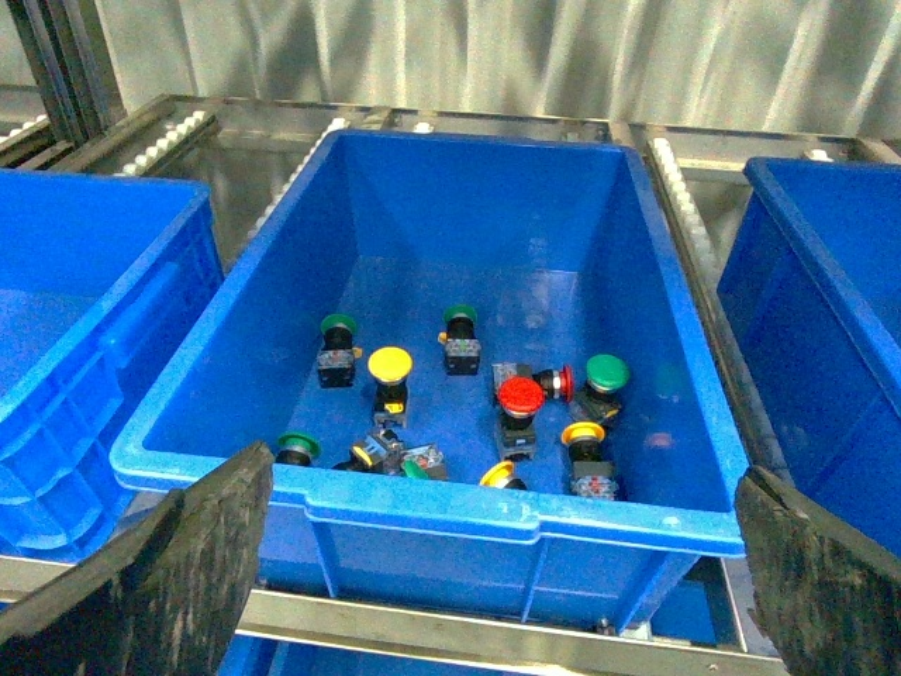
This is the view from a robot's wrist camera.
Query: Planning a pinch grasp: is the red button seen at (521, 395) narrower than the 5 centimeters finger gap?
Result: yes
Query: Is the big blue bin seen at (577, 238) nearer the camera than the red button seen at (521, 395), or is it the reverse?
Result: the red button
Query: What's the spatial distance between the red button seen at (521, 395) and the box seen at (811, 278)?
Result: 26.7 centimeters
